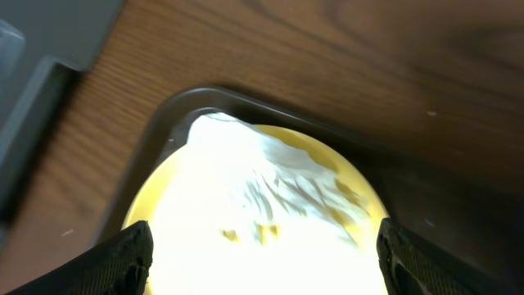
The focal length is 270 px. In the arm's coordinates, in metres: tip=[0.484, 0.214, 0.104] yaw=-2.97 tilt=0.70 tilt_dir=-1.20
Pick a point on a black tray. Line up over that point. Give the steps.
Black tray: at (459, 213)
Going straight down, the gripper lands at: (280, 231)
Gap right in the image ≈ 0.120 m
Gap up in the image ≈ 0.013 m
Image right, in the arm's axes = (cos(yaw), sin(yaw)) = (cos(-2.97), sin(-2.97)) = (-0.985, -0.171)
Image up, in the arm's axes = (-sin(yaw), cos(yaw)) = (0.171, -0.985)
Move = gap right × image right + gap up × image up = 0.120 × (-0.985, -0.171) + 0.013 × (0.171, -0.985) = (-0.116, -0.033) m
Target = tip + move = (0.484, 0.214) + (-0.116, -0.033) = (0.368, 0.181) m
Length of the move = √((-0.116)² + (-0.033)²) = 0.121 m
Lined up to begin with (within 0.02 m)? 0.121 ≥ 0.02, so no
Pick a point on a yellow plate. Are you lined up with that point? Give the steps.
Yellow plate: at (326, 156)
Going straight down, the gripper lands at: (280, 231)
Gap right in the image ≈ 0.032 m
Gap up in the image ≈ 0.049 m
Image right, in the arm's axes = (cos(yaw), sin(yaw)) = (cos(-2.97), sin(-2.97)) = (-0.985, -0.171)
Image up, in the arm's axes = (-sin(yaw), cos(yaw)) = (0.171, -0.985)
Move = gap right × image right + gap up × image up = 0.032 × (-0.985, -0.171) + 0.049 × (0.171, -0.985) = (-0.023, -0.054) m
Target = tip + move = (0.484, 0.214) + (-0.023, -0.054) = (0.461, 0.160) m
Length of the move = √((-0.023)² + (-0.054)²) = 0.059 m
Lined up (within 0.02 m)? 0.059 ≥ 0.02, so no
